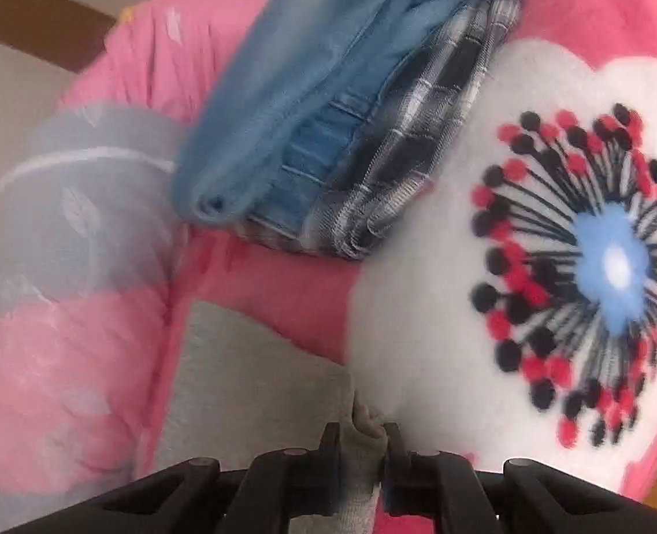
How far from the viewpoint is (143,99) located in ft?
1.563

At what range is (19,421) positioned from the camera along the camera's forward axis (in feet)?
1.128

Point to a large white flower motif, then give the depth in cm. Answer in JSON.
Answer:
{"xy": [538, 175], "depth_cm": 15.3}

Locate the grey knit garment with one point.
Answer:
(244, 378)

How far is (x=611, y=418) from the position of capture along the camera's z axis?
138mm

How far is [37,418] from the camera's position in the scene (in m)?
0.349

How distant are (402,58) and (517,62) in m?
0.063

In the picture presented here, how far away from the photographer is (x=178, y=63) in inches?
19.94

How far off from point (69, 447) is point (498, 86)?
472 mm

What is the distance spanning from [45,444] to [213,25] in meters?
0.555

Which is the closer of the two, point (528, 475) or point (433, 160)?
point (528, 475)

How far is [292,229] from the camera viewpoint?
0.725 ft

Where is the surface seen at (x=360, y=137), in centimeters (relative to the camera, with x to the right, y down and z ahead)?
(1.5, -6.6, 21.1)

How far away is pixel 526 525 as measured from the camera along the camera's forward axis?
0.211 feet

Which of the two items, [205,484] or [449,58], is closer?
[205,484]

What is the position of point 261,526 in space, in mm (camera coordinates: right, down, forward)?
(-12, 43, 62)

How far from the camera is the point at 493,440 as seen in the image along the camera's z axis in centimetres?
13.4

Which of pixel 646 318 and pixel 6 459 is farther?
pixel 6 459

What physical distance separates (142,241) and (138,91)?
0.197 metres
